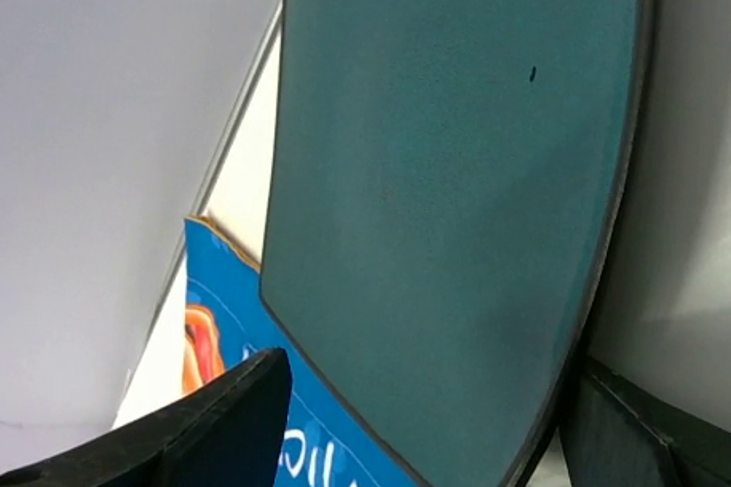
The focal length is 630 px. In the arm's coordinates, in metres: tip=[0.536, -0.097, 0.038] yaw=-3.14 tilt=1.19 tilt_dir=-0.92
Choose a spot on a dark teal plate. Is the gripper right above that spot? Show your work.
Dark teal plate: at (465, 29)
Spot straight below the gripper: (475, 352)
Gap right in the picture ≈ -0.004 m
Gap up in the picture ≈ 0.082 m
Picture right, in the arm's axes = (cos(yaw), sin(yaw)) = (cos(-3.14), sin(-3.14)) = (-1.000, -0.002)
Picture up, in the arm's axes = (-sin(yaw), cos(yaw)) = (0.002, -1.000)
Move = gap right · picture right + gap up · picture up = -0.004 · (-1.000, -0.002) + 0.082 · (0.002, -1.000) = (0.004, -0.082) m
Goal = tip + move = (0.536, -0.097) + (0.004, -0.082) = (0.540, -0.179) m
Length of the move = √(0.004² + (-0.082)²) = 0.082 m
Lined up (within 0.02 m)? 0.082 ≥ 0.02, so no
